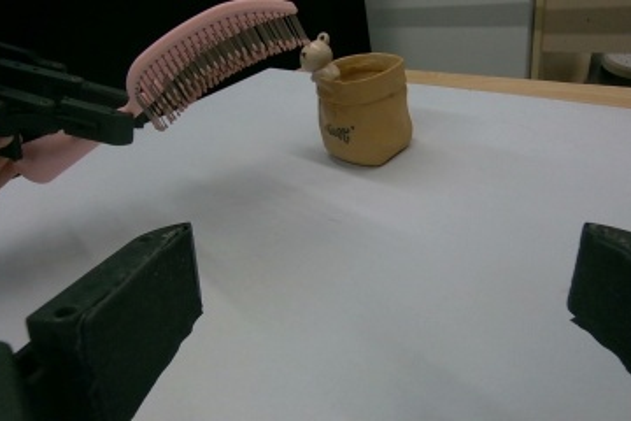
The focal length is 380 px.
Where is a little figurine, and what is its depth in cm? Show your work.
Position in the image: (316, 57)
Opposite edges: (302, 63), (332, 54)
Span in pixels = √((332 - 302)² + (63 - 54)²) = 31 px
Physical span ≈ 2.6 cm
Distance = focal length × physical span / span in pixels = 380 × 2.6 / 31 = 31.9 cm
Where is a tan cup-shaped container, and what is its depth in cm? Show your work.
Position in the image: (363, 100)
Opposite edges: (320, 116), (407, 105)
Span in pixels = √((407 - 320)² + (116 - 105)²) = 88 px
Physical span ≈ 7.4 cm
Distance = focal length × physical span / span in pixels = 380 × 7.4 / 88 = 32.0 cm
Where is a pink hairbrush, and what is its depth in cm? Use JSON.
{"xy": [241, 30], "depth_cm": 22.6}
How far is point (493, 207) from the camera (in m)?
0.258
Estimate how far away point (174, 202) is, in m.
0.354
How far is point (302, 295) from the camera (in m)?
0.229
